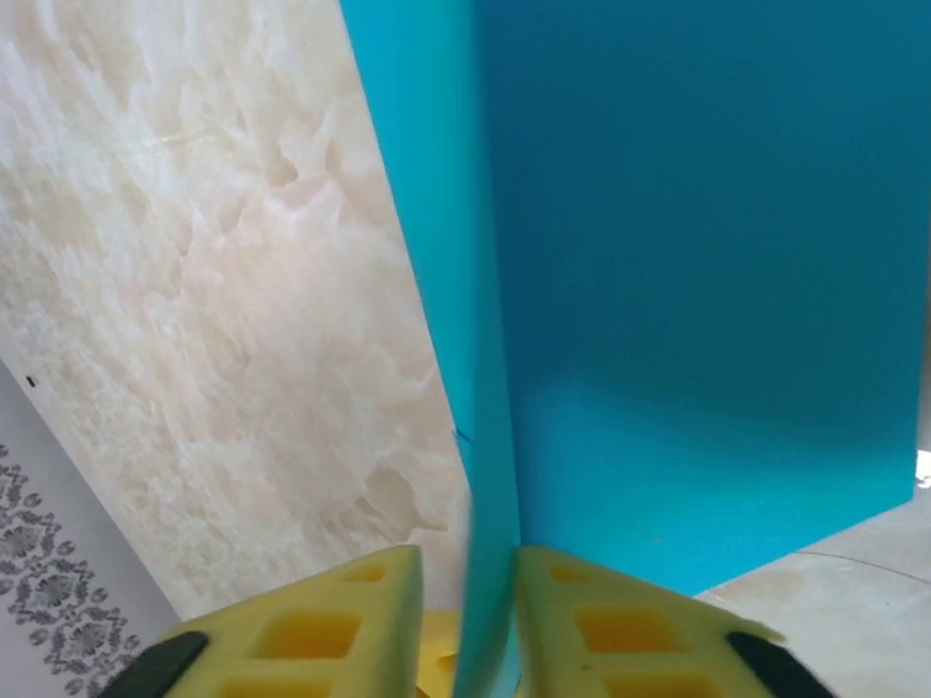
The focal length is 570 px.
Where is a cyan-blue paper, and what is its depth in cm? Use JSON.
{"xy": [700, 210], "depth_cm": 8.4}
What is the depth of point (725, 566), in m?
0.107
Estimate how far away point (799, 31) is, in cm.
7.0
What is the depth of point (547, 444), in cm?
11.7
